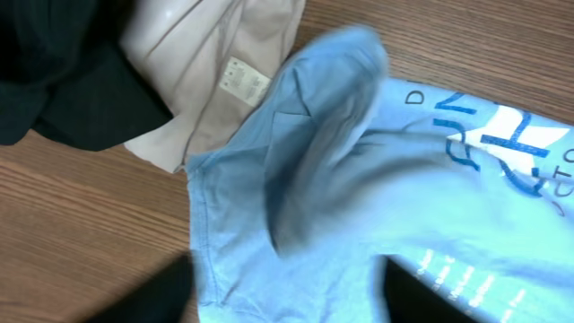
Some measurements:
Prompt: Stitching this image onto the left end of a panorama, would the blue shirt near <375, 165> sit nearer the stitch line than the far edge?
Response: yes

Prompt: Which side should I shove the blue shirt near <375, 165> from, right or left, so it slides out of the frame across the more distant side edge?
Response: right

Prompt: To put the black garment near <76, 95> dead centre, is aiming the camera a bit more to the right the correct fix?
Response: no

